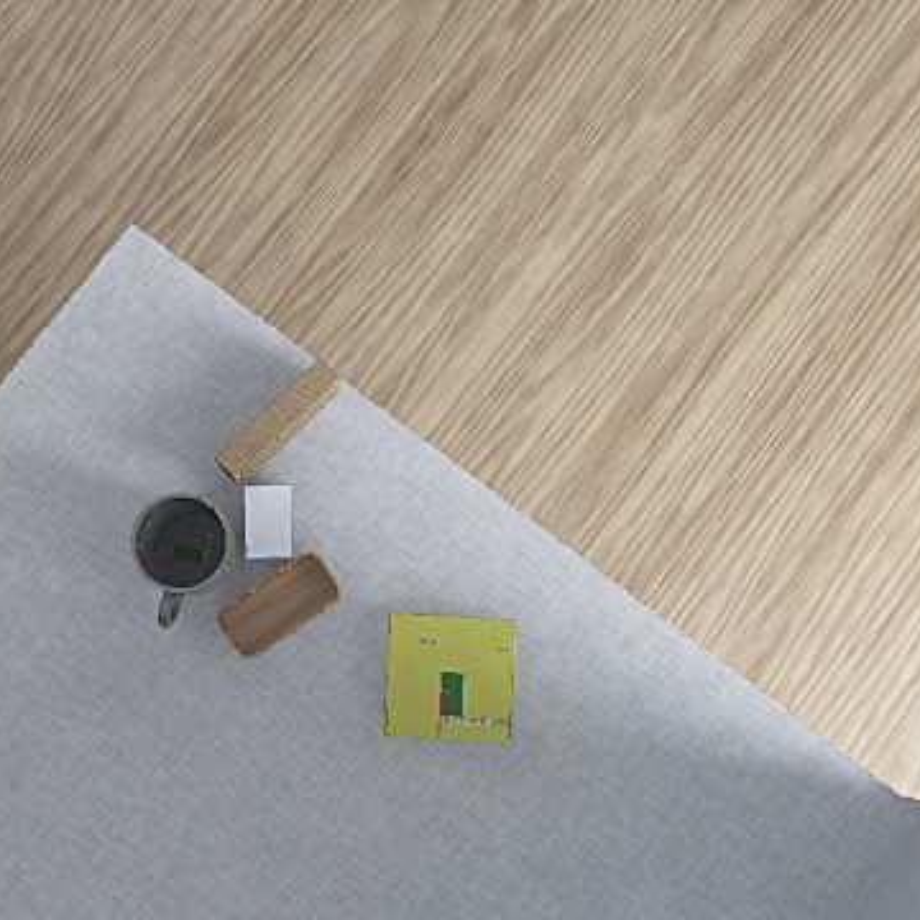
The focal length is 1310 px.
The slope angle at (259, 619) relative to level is 0°.
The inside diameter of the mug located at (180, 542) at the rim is 0.076 m.
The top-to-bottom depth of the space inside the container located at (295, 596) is 0.019 m.
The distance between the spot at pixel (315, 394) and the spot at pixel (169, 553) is 0.197 m.
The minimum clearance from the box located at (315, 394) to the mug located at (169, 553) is 0.030 m.
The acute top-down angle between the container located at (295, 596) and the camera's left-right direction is 35°.
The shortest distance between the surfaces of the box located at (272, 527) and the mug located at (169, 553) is 0.008 m.
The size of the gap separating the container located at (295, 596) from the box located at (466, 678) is 0.046 m.
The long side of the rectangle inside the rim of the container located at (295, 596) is 0.102 m.
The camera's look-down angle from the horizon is 80°.
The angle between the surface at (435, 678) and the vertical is 90°.
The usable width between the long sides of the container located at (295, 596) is 0.046 m.
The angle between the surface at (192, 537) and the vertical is 90°.
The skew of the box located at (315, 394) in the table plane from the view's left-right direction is 45°.
